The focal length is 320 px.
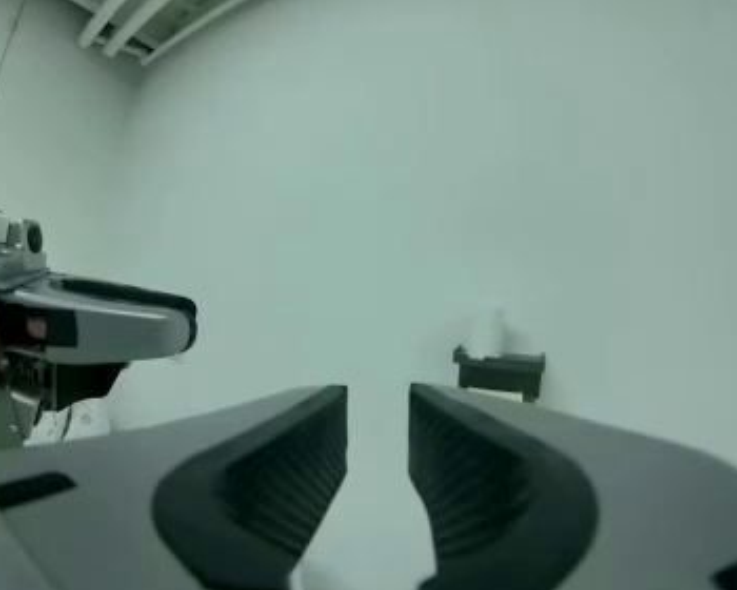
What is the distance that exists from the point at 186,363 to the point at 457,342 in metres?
0.943

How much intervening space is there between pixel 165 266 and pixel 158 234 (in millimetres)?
158

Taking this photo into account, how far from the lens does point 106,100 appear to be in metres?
1.348

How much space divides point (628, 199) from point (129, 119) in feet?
7.831

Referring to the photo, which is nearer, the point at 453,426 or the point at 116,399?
the point at 453,426

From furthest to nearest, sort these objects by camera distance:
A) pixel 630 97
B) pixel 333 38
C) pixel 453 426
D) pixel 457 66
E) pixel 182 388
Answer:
pixel 182 388 > pixel 333 38 > pixel 457 66 > pixel 630 97 > pixel 453 426

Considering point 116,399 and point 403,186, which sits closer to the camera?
point 403,186

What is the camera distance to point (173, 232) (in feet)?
3.735

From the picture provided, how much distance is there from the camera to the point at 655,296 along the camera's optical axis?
1.573ft

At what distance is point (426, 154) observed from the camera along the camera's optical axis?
0.680 meters

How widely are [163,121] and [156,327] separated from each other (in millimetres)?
1668

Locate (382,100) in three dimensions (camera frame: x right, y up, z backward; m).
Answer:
(0.034, 0.506, -0.729)

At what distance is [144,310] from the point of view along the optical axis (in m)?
0.146

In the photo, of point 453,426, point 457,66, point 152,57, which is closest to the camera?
point 453,426

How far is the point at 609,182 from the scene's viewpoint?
50.8 centimetres

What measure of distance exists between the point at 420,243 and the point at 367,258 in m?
0.133

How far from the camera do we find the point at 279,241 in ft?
2.874

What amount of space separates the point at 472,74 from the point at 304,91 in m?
0.526

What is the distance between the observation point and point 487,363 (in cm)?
54.9

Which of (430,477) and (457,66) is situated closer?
(430,477)

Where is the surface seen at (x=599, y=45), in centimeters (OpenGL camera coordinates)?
(53.3, 54.2, -48.0)

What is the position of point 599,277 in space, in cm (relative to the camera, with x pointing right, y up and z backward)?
(43.8, 1.8, -52.9)

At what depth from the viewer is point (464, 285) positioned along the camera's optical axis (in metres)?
0.649
